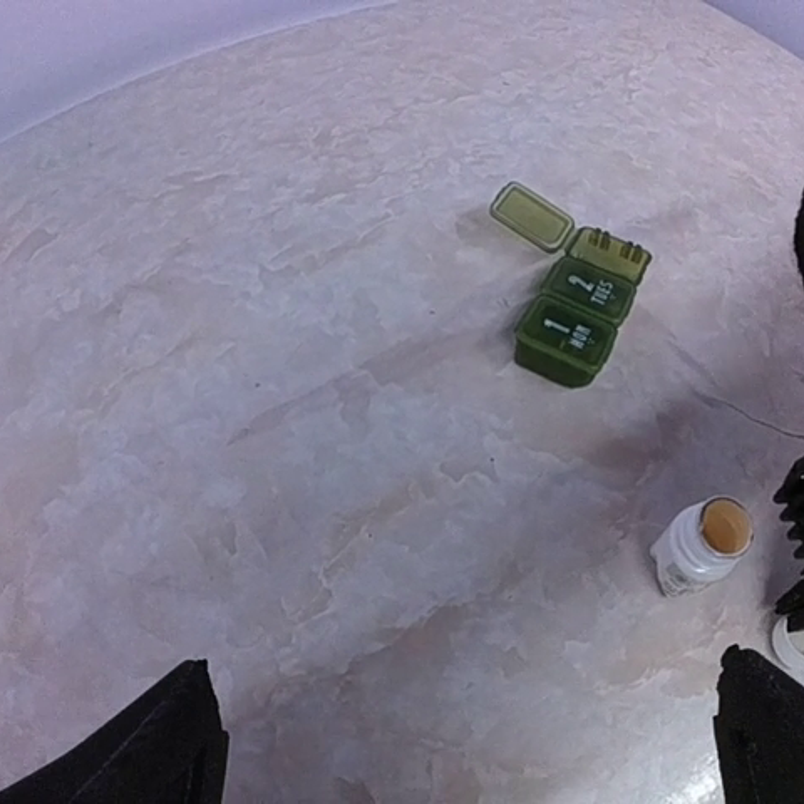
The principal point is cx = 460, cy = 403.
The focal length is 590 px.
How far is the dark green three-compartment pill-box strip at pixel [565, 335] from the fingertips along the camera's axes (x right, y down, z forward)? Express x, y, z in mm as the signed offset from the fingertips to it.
[44, -79, 156]
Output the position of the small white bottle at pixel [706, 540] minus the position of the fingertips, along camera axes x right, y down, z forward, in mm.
[80, -5, 87]
